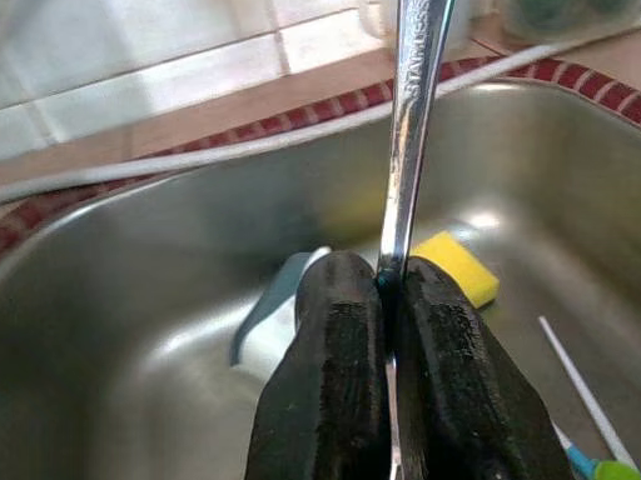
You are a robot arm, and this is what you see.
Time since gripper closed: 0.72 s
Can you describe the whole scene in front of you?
I'm holding a shiny metal utensil between my two dark gripper fingers above a metal sink. In the sink are a yellow sponge, a white and grey-teal object, and some thin stick-like items, one with a bright green part. Behind the sink are a tiled wall and a red patterned border.
The steel utensil at <423, 78> vs point <195, 438>: is the first one nearer the camera? Write 1 for yes and 0 for no.
1
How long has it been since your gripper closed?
0.72 s
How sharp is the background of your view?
Somewhat soft and blurry.
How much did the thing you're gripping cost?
I can't tell its price from the photo.
